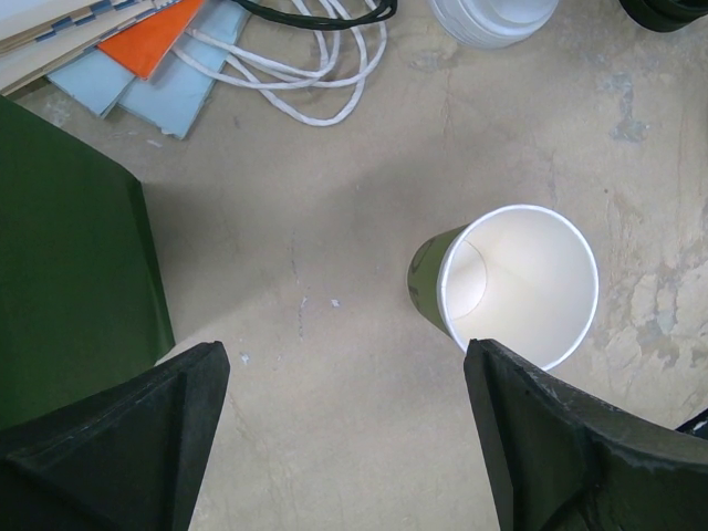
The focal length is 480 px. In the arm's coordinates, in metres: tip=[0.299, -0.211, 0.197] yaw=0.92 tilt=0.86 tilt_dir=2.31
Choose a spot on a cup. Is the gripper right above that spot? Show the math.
Cup: at (501, 281)
Spot straight below the gripper: (305, 307)
Gap right in the image ≈ 0.141 m
Gap up in the image ≈ 0.018 m
Image right, in the arm's axes = (cos(yaw), sin(yaw)) = (cos(0.92), sin(0.92)) = (0.606, 0.796)
Image up, in the arm's axes = (-sin(yaw), cos(yaw)) = (-0.796, 0.606)
Move = gap right × image right + gap up × image up = 0.141 × (0.606, 0.796) + 0.018 × (-0.796, 0.606) = (0.071, 0.123) m
Goal = tip + move = (0.299, -0.211) + (0.071, 0.123) = (0.370, -0.088) m
Distance to move = √(0.071² + 0.123²) = 0.142 m
Lined up (within 0.02 m)? 0.142 ≥ 0.02, so no
